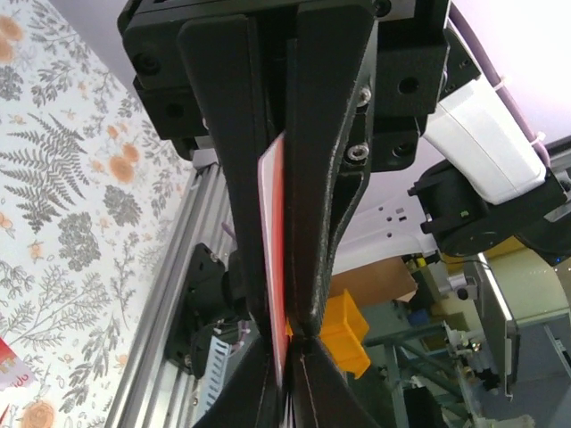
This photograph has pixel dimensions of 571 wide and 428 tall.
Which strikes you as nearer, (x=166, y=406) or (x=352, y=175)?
(x=352, y=175)

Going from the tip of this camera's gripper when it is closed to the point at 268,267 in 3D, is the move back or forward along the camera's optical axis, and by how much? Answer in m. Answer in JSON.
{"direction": "back", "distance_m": 0.020}

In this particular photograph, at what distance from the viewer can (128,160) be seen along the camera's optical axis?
554mm

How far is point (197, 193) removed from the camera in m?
0.682

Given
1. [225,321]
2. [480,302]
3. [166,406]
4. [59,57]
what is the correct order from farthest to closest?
[480,302], [225,321], [59,57], [166,406]

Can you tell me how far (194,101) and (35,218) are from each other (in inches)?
13.77

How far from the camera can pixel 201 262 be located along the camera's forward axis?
59.8cm

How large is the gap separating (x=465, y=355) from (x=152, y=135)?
3486 mm

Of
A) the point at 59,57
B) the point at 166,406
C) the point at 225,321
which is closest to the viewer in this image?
the point at 166,406

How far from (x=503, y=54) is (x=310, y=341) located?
0.678 m

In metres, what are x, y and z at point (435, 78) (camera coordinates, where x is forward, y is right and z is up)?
(0.125, 0.049, 0.044)

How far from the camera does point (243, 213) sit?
0.084 metres

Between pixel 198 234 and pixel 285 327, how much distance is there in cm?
57.1

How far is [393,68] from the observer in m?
0.122

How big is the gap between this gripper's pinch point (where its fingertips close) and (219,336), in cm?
52.1

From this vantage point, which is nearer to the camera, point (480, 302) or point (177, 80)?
point (177, 80)

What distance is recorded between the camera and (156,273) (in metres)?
0.520

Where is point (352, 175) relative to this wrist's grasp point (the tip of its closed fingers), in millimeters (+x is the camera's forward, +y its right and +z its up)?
(32, 22, 47)

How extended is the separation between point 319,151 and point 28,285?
15.05 inches

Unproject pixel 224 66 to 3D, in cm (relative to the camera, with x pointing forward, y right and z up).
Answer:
(9.6, -1.5, 3.7)

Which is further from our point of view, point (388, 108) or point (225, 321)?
point (225, 321)

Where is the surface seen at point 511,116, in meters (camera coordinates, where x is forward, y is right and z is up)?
(0.279, 0.163, 0.071)

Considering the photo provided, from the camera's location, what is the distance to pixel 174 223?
1.947ft

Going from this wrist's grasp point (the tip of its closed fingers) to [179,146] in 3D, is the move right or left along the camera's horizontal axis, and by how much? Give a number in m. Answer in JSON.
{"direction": "left", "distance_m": 0.042}

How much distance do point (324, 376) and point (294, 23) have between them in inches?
3.43

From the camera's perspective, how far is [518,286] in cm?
367.8

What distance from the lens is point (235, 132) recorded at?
0.090 metres
